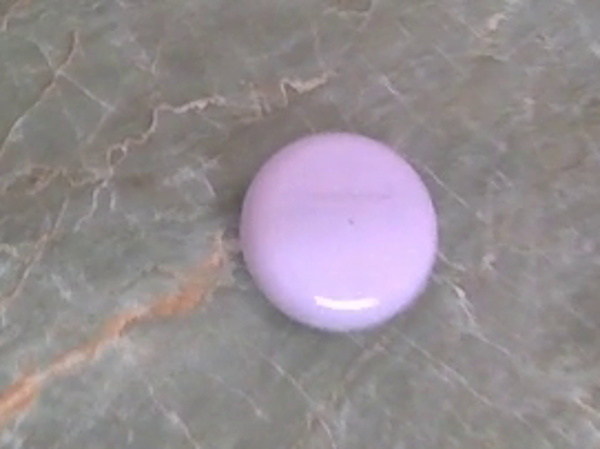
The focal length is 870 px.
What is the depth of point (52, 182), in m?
0.213
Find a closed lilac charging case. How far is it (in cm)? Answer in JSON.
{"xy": [339, 233], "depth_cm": 21.0}
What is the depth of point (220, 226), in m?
0.222
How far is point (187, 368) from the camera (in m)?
0.212
